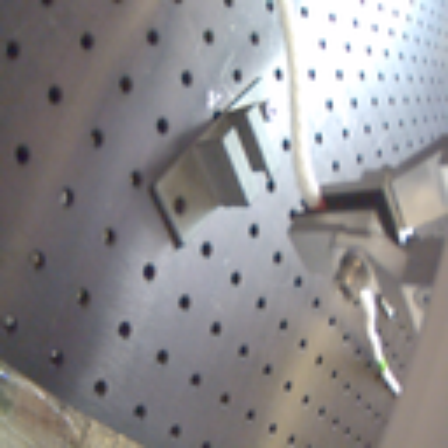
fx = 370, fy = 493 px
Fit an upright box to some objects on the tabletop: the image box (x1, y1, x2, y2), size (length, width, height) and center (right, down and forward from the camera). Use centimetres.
- gray metal bracket: [154, 84, 280, 245], [7.9, 3.8, 2.8], [0.5, -2.2, 18.8] cm

